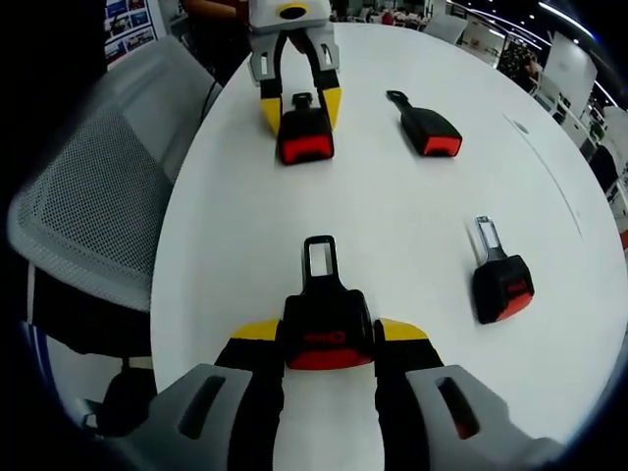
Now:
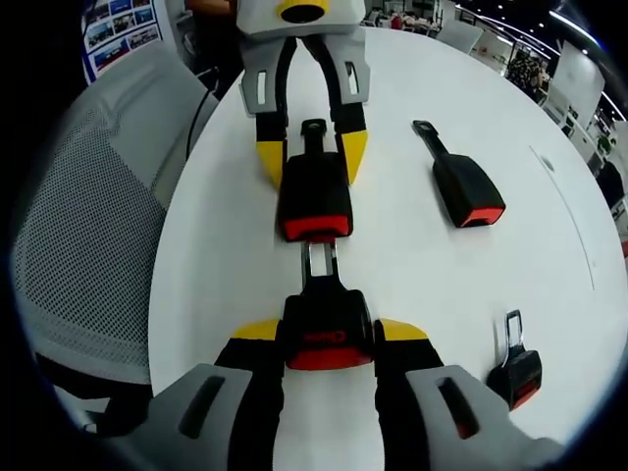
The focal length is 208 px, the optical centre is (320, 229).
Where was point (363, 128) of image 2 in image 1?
[337, 85]
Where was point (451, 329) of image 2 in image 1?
[427, 228]
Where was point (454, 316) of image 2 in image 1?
[428, 218]
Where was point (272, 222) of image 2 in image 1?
[272, 159]
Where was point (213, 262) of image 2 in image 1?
[222, 189]
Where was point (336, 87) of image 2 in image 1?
[315, 61]
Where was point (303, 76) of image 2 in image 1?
[292, 67]
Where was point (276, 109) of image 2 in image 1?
[274, 77]
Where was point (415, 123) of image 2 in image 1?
[388, 92]
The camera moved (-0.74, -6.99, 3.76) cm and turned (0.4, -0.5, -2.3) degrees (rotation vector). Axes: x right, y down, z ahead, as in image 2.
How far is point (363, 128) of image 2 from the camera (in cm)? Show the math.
In image 1: (337, 85)
Lens distortion: too large to triangulate
Estimated depth ~ 15.2 cm
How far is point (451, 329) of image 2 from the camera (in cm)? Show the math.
In image 1: (427, 228)
Lens distortion: too large to triangulate
Estimated depth ~ 11.7 cm
